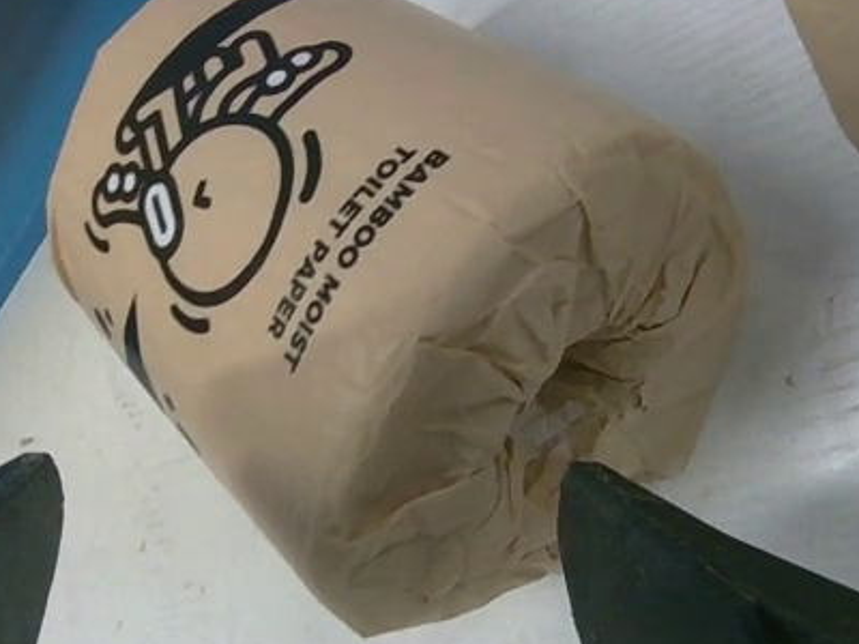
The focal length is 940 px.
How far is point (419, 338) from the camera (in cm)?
13.3
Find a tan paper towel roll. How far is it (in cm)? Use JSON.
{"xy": [400, 260], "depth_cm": 13.5}
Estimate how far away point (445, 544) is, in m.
0.159
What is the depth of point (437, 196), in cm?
13.4
